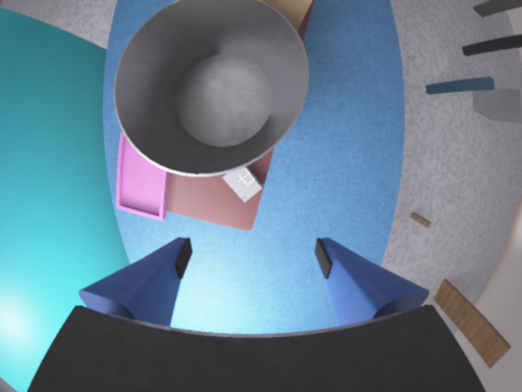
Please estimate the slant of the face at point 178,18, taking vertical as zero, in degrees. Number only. 6
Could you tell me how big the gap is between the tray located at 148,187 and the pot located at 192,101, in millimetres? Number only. 23
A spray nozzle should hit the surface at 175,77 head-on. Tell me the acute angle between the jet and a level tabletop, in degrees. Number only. 8
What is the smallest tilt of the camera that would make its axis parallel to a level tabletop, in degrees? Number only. 73
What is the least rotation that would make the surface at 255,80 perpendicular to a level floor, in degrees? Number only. 90
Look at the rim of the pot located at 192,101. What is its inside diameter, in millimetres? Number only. 211
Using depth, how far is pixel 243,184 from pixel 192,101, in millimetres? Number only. 175
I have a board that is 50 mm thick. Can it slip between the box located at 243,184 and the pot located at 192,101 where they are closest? no
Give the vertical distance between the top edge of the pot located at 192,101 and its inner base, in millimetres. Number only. 159
